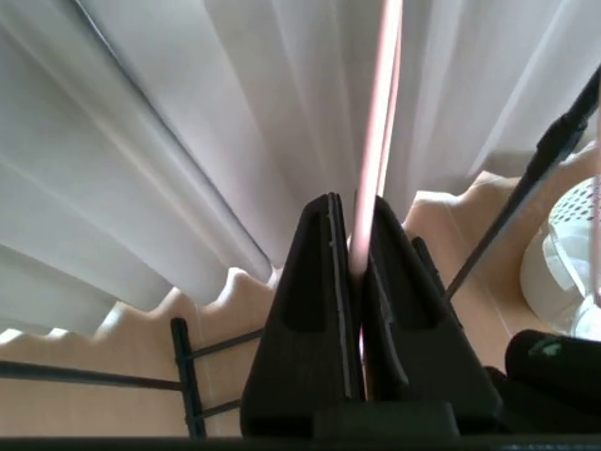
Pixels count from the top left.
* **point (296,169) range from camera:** 85.2cm.
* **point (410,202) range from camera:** 121.2cm.
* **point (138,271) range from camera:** 106.5cm.
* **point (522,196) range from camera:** 53.0cm.
